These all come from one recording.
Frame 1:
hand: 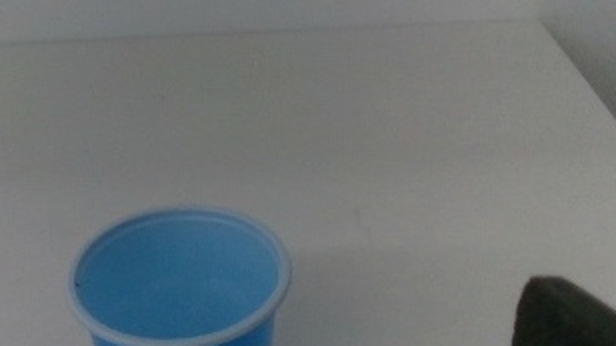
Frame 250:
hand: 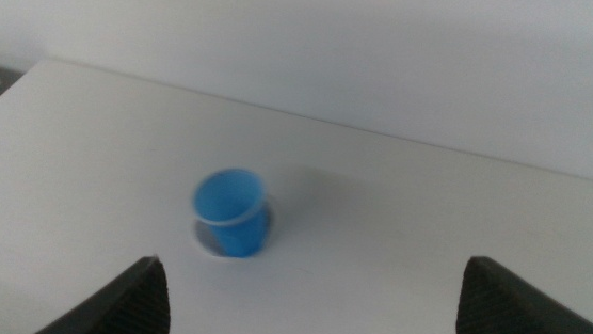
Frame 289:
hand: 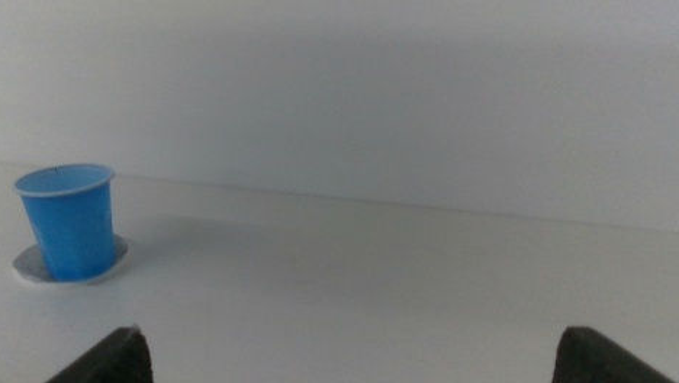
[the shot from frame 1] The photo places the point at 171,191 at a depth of 18.5 inches.
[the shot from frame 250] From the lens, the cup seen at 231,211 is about 19.6 inches away.
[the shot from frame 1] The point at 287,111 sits 21.6 inches from the camera.
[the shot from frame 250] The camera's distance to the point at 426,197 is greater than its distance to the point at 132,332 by 18.2 inches.
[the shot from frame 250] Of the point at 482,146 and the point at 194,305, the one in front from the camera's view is the point at 194,305.
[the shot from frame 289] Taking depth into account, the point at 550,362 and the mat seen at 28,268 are 15.9 inches apart.
